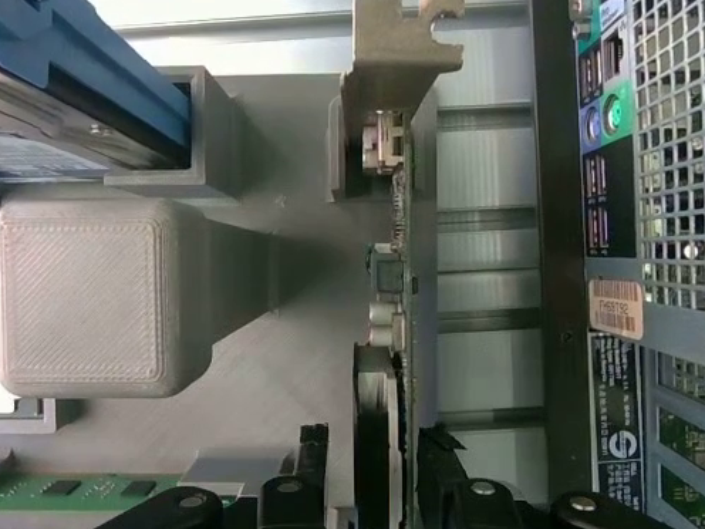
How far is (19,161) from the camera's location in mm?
166

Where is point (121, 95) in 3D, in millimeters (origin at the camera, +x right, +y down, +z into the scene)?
(-55, -40, 132)

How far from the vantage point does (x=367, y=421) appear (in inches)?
5.63

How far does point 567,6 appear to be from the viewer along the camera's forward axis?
200 mm

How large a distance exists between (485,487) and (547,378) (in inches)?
4.38

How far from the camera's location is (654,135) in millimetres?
155

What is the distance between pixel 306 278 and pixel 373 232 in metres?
0.031

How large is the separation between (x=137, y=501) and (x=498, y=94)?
0.204m

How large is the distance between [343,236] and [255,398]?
0.239 feet

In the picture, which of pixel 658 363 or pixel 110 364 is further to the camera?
pixel 658 363

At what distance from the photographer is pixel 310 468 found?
118 mm

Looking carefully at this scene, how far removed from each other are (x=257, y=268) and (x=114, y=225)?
11.5 cm

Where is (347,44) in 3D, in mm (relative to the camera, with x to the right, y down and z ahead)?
(-2, -87, 222)

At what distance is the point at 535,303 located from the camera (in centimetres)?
22.2

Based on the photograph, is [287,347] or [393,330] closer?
[393,330]

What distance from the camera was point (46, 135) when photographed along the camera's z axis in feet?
0.443

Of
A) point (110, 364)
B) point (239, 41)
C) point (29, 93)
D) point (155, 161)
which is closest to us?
point (110, 364)

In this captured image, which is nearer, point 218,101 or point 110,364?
point 110,364

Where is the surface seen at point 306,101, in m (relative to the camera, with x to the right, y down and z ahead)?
(-0.018, -0.063, 0.218)

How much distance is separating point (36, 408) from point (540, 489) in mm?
197

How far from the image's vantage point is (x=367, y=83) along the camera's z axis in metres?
0.109

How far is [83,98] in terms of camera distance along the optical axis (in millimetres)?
116

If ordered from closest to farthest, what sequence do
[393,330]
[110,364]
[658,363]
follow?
[110,364], [393,330], [658,363]
